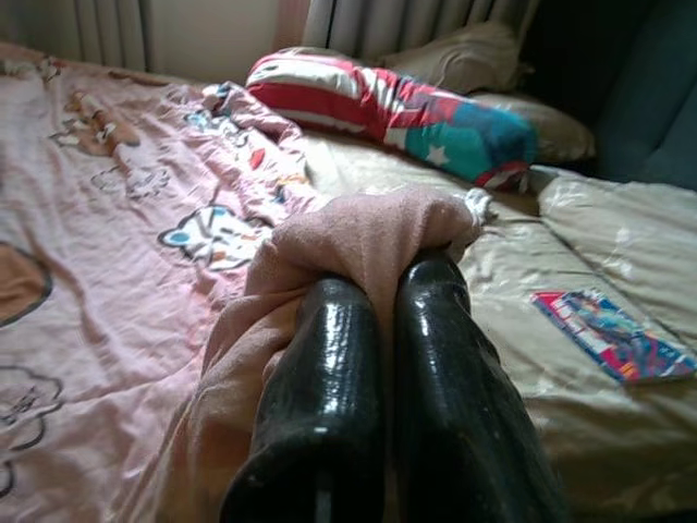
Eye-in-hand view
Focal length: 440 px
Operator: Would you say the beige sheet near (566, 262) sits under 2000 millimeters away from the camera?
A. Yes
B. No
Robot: A. Yes
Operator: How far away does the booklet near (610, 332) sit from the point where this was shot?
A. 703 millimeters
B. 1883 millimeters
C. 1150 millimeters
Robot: A. 703 millimeters
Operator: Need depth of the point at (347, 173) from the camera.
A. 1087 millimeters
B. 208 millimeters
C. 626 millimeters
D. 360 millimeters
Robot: A. 1087 millimeters
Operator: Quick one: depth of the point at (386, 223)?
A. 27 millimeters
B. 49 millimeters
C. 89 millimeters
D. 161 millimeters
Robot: C. 89 millimeters
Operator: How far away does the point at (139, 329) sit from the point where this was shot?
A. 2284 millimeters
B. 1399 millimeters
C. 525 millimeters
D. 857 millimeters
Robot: C. 525 millimeters
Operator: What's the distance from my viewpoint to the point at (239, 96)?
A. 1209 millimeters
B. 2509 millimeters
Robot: A. 1209 millimeters
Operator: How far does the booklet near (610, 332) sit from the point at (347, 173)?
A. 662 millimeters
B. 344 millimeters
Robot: A. 662 millimeters
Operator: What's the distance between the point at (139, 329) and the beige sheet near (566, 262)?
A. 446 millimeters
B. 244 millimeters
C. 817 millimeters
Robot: C. 817 millimeters
